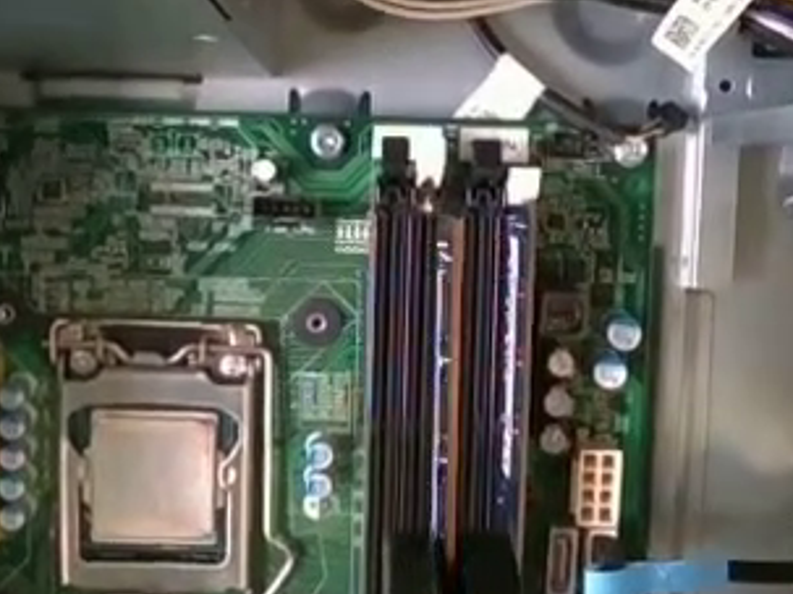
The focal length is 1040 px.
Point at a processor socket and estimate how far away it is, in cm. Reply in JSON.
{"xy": [163, 399], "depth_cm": 24.7}
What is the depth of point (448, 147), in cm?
24.3
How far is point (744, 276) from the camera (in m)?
0.268
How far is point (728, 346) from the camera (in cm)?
26.9
